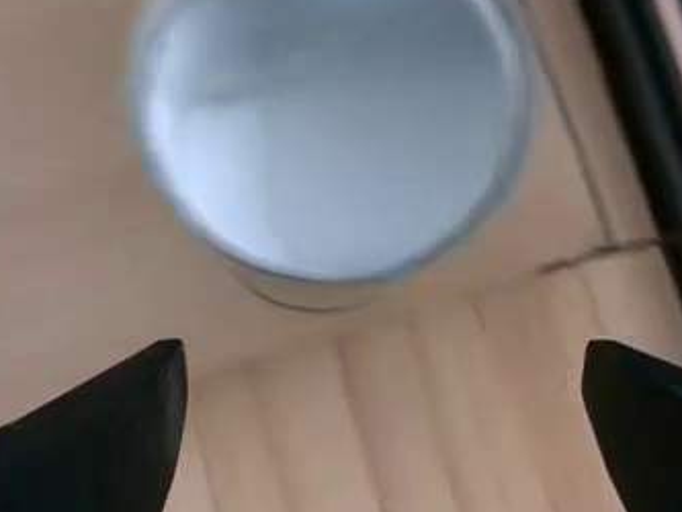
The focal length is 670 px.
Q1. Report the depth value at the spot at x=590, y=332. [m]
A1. It's 0.25 meters away.

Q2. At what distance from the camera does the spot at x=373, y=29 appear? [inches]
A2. It's roughly 4 inches from the lens.

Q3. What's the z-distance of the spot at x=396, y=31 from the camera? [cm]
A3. Maybe 11 centimeters.

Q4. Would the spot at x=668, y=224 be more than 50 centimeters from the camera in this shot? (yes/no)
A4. No.

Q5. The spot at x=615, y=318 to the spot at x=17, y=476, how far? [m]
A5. Estimated: 0.23 meters.

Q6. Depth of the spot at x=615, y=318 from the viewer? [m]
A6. That's 0.25 meters.

